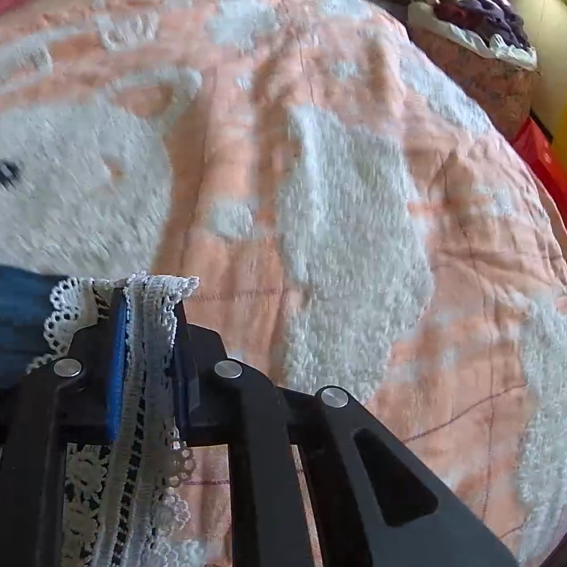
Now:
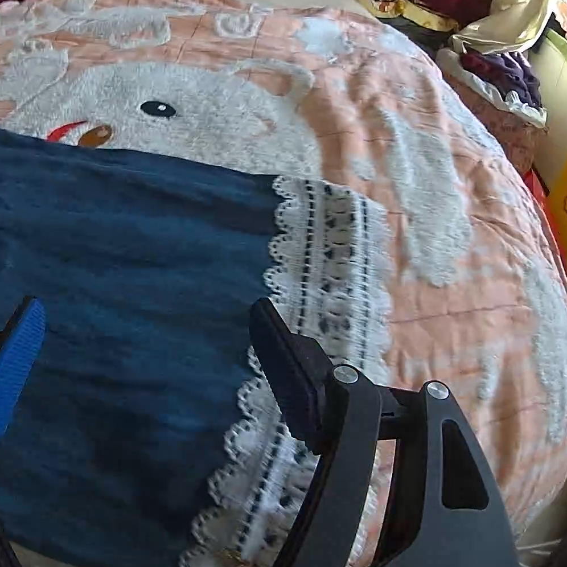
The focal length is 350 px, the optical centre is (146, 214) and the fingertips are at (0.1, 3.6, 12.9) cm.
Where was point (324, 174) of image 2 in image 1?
[162, 243]
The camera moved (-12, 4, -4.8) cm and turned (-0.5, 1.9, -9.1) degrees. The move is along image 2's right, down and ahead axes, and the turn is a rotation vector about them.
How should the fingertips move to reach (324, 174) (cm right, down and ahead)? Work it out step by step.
Match in image 1: (162, 243)
Lens distortion: too large to triangulate
Depth by eye ≈ 21.1 cm
Right of the camera ≈ 11.9 cm
Down from the camera ≈ -2.7 cm
From the fingertips = (right, down, depth) - fingertips = (11.9, -2.7, 21.1) - (0.1, 3.6, 12.9) = (11.8, -6.3, 8.2) cm
Between the fingers? no
